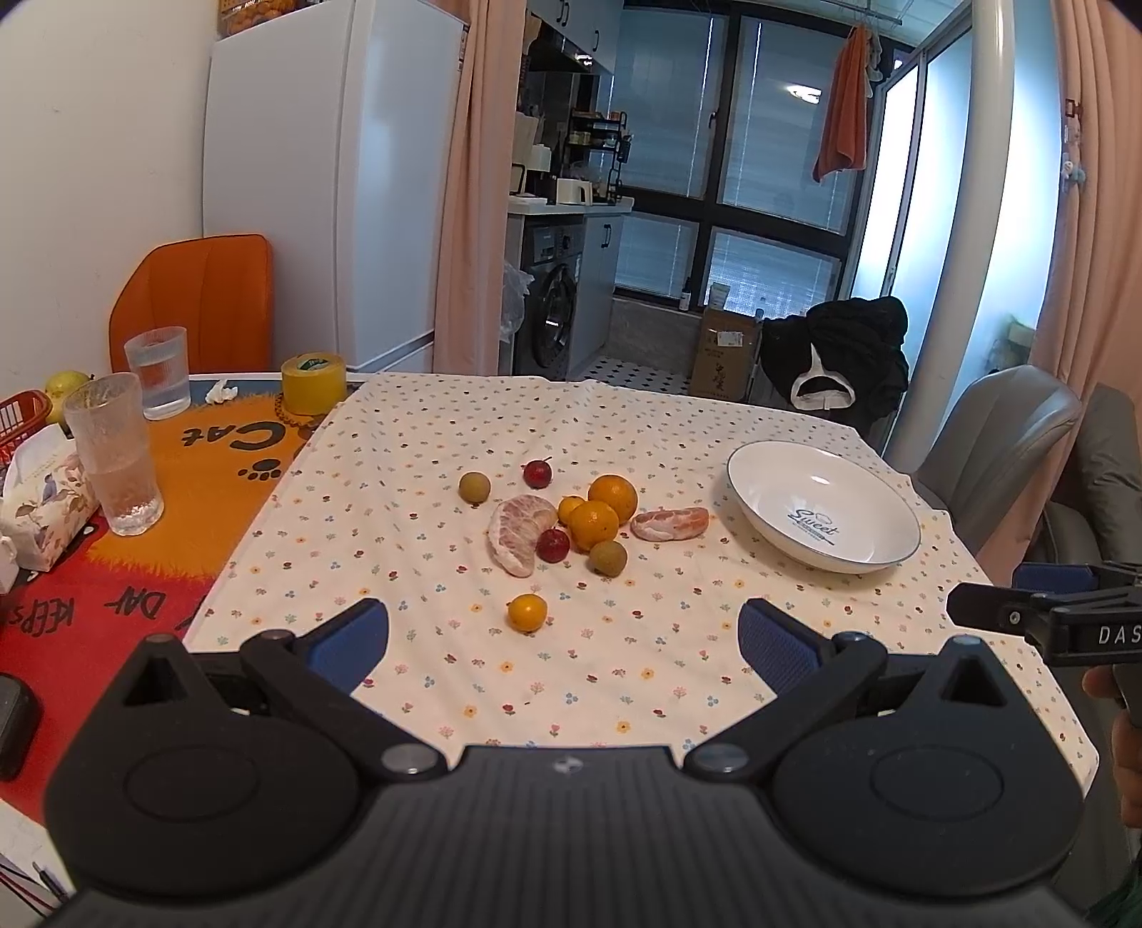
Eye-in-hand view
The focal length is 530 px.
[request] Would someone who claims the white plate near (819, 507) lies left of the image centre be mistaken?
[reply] yes
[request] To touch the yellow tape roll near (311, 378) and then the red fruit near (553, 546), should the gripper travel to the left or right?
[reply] right
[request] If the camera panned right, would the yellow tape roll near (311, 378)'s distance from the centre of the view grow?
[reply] yes
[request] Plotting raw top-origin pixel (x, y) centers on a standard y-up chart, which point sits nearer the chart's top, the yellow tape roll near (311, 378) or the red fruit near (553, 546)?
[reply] the red fruit
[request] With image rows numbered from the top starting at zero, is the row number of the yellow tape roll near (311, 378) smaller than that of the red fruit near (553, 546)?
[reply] yes
